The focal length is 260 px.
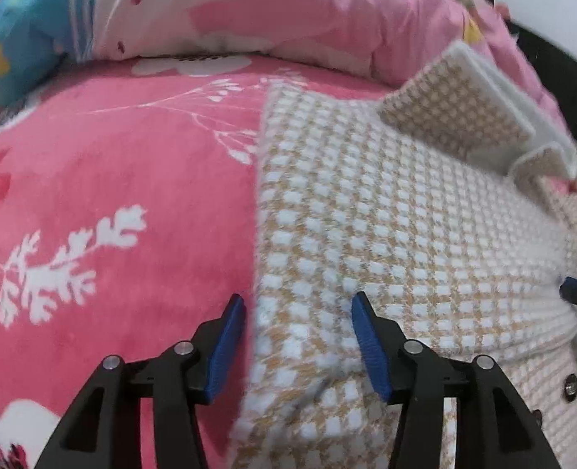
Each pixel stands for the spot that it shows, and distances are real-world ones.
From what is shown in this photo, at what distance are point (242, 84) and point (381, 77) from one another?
0.205m

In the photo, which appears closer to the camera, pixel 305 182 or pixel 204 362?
pixel 204 362

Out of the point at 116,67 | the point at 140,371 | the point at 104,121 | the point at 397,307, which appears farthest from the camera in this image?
the point at 116,67

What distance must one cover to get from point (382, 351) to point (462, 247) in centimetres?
10.3

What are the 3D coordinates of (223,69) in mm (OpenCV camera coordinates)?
(-86, -214, 275)

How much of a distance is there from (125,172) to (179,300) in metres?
0.104

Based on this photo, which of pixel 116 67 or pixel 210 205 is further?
pixel 116 67

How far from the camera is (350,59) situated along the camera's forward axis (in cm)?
28.3

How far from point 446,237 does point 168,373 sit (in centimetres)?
16.1

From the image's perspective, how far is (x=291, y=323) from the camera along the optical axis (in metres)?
0.096

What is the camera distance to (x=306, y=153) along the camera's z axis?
0.454ft

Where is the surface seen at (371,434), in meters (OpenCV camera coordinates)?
(0.033, 0.081, 0.077)

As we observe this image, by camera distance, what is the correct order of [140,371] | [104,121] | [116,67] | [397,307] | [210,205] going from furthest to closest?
[116,67] > [104,121] > [210,205] > [397,307] > [140,371]

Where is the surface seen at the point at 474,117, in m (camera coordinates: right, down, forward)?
(0.158, -0.102, 0.159)

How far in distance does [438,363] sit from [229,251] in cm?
10.8

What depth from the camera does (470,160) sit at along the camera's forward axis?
203mm

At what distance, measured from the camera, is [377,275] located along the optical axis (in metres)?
0.120

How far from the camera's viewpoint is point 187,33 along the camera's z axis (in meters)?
0.244

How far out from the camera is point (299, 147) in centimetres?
13.9

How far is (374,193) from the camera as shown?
5.62 inches

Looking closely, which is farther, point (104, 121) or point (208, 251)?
point (104, 121)

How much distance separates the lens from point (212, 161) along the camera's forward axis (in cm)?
16.4
